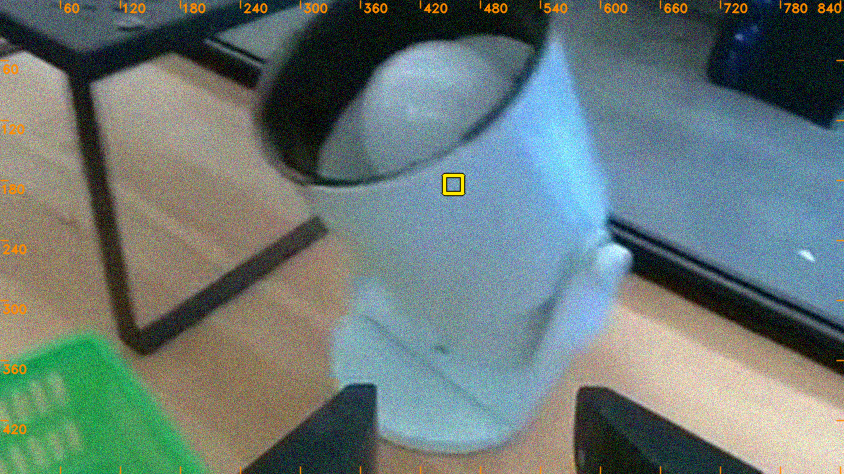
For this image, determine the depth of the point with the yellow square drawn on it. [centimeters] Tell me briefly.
That's 23.7cm.

